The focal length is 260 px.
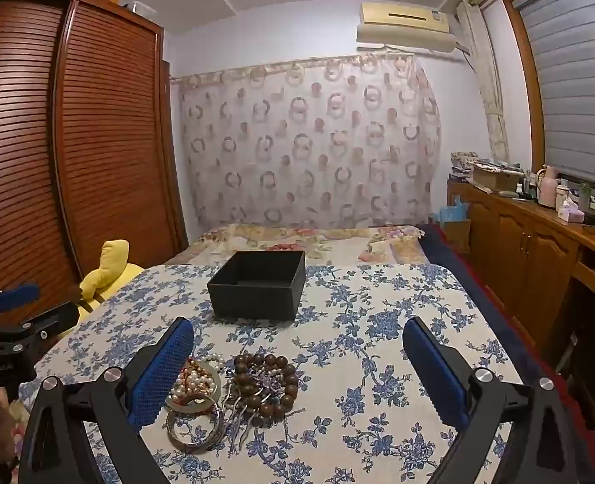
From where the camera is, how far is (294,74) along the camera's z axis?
188.4 centimetres

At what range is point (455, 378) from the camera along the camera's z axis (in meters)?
0.062

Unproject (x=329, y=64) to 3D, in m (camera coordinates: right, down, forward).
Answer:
(0.271, -1.512, 1.819)

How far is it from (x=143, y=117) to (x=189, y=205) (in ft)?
4.409

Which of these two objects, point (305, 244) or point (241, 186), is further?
point (241, 186)

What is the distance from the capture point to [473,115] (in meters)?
1.759

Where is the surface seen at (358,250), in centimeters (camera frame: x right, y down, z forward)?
(30.5, 4.3, 126.9)

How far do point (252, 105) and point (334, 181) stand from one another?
0.987 metres

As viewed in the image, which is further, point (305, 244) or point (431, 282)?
point (305, 244)

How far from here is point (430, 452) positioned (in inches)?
5.72

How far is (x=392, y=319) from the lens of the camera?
1.107 ft

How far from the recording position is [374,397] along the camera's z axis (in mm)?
221

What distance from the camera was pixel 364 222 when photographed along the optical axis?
7.385ft

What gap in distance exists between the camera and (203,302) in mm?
417

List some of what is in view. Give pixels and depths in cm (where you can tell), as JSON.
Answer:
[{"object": "wooden sideboard", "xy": [530, 238]}, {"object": "brown wooden bead bracelet", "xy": [268, 383]}, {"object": "silver bangle", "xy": [192, 429]}, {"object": "pearls", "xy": [194, 380], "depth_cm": 24.0}]

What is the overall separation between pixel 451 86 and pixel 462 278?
6.207 feet

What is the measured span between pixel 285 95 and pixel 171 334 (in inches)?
89.39

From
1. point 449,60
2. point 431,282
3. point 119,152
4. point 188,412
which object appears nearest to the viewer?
point 188,412
